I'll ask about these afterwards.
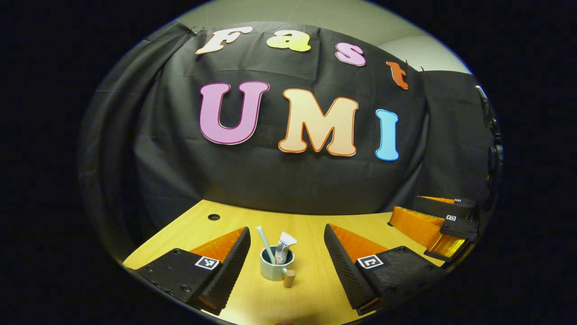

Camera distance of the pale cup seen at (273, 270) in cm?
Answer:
23.1 centimeters.
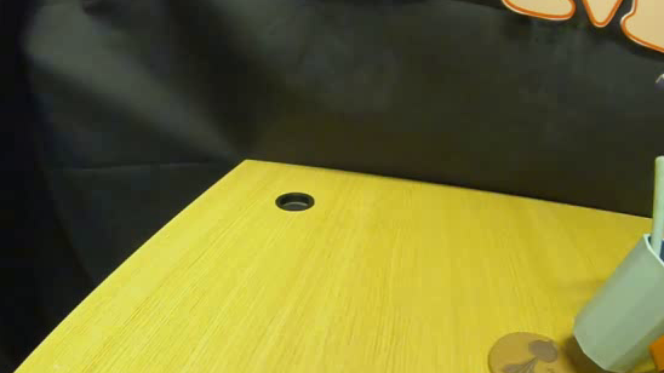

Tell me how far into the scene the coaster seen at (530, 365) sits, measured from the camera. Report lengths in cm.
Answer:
It's 26.6 centimeters away.
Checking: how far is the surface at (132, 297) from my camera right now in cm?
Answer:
Somewhere near 31.7 centimeters.
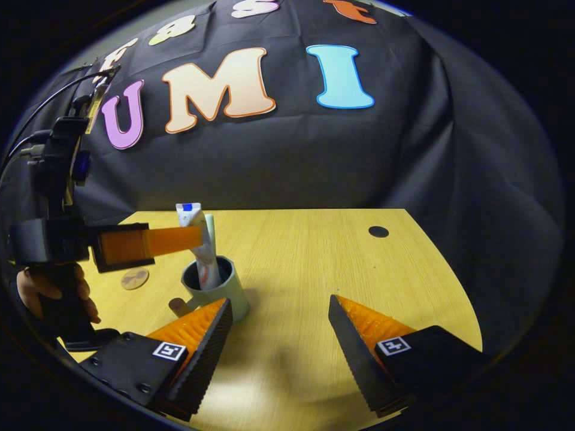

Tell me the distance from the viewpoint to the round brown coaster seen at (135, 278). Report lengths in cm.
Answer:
That's 31.1 centimeters.
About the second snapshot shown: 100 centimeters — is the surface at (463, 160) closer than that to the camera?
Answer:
Yes
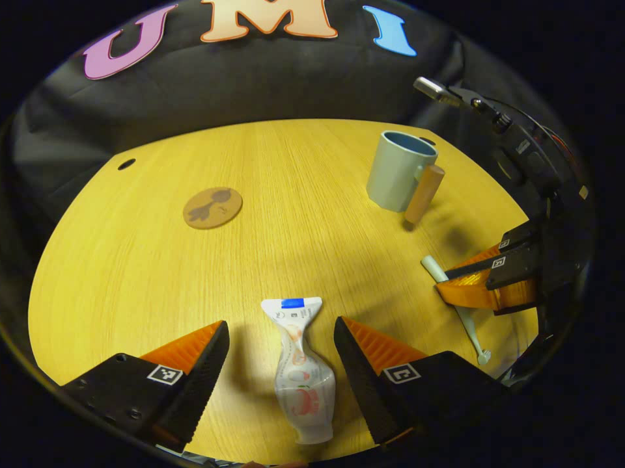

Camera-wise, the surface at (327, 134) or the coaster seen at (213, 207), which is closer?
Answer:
The coaster seen at (213, 207) is in front.
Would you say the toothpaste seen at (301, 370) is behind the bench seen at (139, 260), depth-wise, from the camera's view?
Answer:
No
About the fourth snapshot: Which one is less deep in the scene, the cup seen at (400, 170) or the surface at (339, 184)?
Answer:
It's the cup seen at (400, 170).
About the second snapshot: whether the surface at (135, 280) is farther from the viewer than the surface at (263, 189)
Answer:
No
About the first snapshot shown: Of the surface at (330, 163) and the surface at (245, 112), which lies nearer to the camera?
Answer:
Going with the surface at (245, 112).
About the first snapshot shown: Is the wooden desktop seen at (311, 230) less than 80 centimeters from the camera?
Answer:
Yes
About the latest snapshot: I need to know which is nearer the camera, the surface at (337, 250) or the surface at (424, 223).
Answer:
The surface at (337, 250), it seems.
